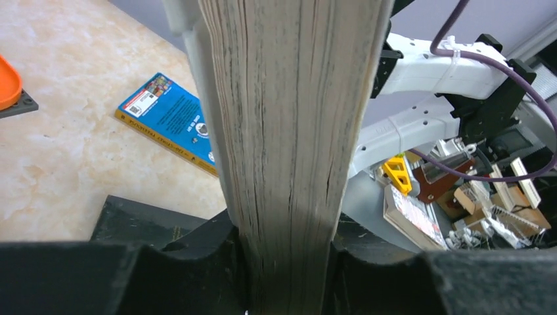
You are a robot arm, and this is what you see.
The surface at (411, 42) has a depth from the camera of 34.1cm.
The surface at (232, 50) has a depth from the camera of 6.4cm.
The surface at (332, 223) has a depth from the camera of 8.0cm.
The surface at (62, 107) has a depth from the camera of 41.4cm.
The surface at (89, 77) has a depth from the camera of 47.3cm.
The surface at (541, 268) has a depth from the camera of 3.1cm.
